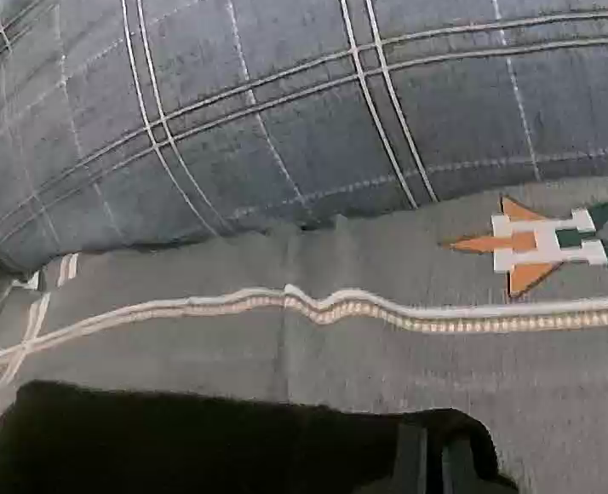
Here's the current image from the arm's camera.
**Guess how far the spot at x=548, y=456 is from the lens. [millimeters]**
148 millimeters

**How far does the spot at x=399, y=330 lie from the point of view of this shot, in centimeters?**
22 centimeters

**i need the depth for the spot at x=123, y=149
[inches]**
15 inches

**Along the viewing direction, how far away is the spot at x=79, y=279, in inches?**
16 inches

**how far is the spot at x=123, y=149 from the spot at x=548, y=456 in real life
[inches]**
14 inches

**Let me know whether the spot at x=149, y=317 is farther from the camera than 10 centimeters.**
Yep

